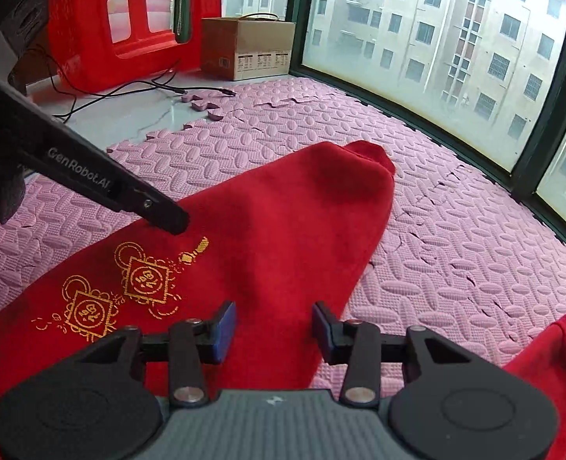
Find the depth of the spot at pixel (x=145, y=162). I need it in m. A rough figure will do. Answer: About 0.29 m.
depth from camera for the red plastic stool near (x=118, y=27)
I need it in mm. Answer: About 648 mm.
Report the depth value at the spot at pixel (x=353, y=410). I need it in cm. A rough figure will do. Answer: About 5 cm.
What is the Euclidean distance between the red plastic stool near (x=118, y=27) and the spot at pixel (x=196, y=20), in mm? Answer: About 357 mm.
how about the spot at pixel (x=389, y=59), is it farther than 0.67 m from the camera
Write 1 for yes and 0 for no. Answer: 0
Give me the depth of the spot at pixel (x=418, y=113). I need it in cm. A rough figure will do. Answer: About 52 cm.
